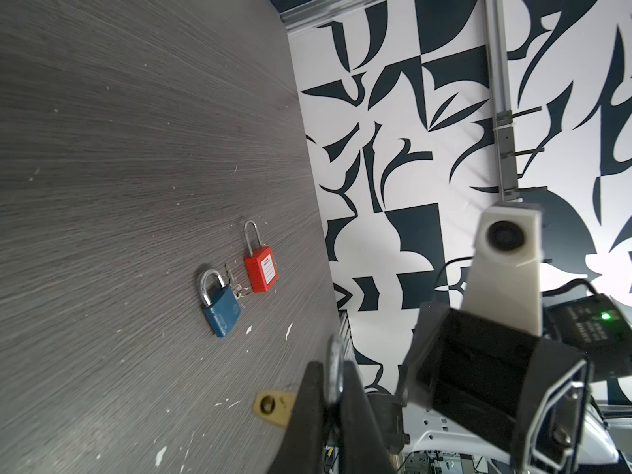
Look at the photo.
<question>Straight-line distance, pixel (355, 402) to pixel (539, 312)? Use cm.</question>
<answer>Around 16.8 centimetres.</answer>
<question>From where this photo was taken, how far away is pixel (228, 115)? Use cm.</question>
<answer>34.9 centimetres from the camera.</answer>
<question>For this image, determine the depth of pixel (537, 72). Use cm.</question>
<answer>About 53.4 centimetres from the camera.</answer>
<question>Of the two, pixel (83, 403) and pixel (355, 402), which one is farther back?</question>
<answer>That would be pixel (83, 403).</answer>
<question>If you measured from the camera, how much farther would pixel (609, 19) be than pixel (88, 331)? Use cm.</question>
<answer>About 30.5 centimetres.</answer>
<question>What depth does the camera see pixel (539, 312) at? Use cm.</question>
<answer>Close to 17.0 centimetres.</answer>
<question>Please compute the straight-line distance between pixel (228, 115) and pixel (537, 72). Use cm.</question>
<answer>Around 64.2 centimetres.</answer>
